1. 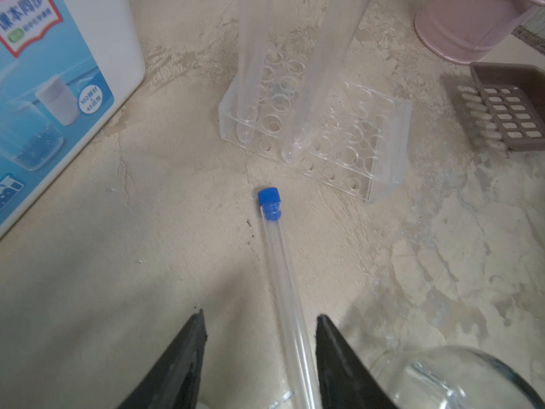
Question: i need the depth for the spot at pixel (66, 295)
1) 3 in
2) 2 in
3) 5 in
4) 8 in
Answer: 3) 5 in

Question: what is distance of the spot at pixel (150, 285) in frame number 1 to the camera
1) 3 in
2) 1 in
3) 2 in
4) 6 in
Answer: 4) 6 in

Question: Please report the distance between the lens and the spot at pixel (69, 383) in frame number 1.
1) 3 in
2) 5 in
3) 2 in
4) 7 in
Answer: 2) 5 in

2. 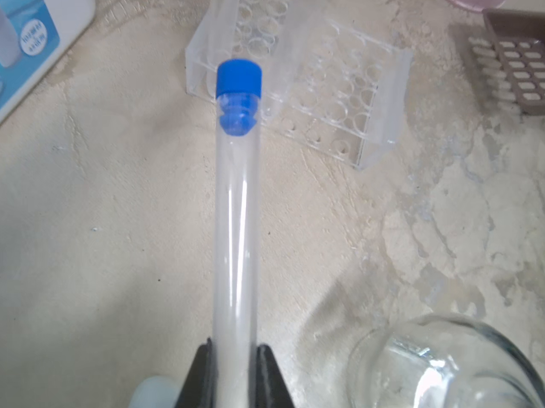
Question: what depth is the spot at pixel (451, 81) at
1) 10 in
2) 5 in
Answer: 1) 10 in

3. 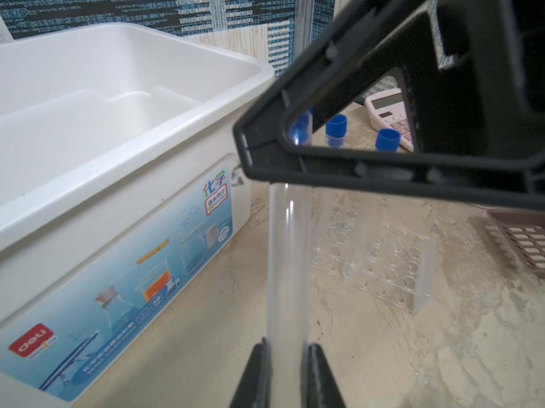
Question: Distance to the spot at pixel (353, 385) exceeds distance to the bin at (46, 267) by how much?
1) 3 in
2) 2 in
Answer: 1) 3 in

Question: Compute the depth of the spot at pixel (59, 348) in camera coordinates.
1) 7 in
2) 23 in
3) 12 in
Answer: 1) 7 in

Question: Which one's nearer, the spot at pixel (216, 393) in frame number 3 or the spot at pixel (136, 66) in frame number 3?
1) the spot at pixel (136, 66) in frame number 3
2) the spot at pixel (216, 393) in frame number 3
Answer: 2) the spot at pixel (216, 393) in frame number 3

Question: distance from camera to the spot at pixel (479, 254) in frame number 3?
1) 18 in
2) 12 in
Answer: 2) 12 in

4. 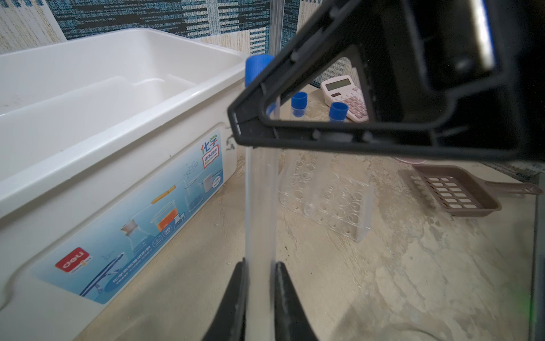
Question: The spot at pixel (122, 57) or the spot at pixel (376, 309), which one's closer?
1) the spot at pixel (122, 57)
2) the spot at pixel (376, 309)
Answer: 2) the spot at pixel (376, 309)

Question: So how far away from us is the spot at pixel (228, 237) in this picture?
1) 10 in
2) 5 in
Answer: 1) 10 in

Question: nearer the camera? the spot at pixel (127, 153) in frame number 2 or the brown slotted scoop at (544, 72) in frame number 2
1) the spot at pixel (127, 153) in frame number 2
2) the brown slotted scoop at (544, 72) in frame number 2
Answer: 1) the spot at pixel (127, 153) in frame number 2

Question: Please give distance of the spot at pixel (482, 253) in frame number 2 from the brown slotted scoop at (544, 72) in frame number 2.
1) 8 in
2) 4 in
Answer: 1) 8 in

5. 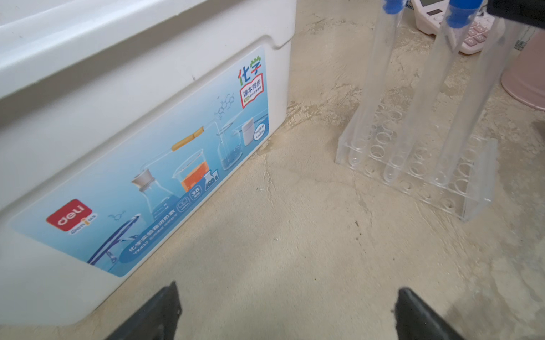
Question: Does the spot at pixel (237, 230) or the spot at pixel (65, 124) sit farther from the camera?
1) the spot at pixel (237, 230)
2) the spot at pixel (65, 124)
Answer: 1) the spot at pixel (237, 230)

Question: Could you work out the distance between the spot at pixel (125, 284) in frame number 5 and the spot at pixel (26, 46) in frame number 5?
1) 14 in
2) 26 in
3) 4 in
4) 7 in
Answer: 4) 7 in

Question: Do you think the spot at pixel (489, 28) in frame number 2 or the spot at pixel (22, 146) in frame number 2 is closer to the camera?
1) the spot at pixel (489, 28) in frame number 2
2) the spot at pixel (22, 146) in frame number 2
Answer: 2) the spot at pixel (22, 146) in frame number 2

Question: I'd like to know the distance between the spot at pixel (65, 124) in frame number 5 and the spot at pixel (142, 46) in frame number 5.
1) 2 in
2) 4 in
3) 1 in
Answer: 1) 2 in

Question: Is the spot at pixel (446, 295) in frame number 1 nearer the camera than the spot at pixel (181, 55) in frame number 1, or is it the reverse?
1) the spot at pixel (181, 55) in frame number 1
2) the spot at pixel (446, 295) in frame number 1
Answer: 2) the spot at pixel (446, 295) in frame number 1

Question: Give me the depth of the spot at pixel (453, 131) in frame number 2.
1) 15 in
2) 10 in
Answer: 2) 10 in

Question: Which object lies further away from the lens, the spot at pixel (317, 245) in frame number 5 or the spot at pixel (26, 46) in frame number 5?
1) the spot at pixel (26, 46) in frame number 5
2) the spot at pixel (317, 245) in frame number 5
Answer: 2) the spot at pixel (317, 245) in frame number 5

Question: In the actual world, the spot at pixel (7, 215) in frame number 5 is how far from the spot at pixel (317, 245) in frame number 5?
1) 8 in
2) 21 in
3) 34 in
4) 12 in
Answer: 1) 8 in

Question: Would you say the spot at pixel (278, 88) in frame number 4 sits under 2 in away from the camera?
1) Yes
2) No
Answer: 2) No

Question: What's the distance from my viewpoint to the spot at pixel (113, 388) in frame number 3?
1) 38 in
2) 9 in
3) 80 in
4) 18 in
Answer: 2) 9 in

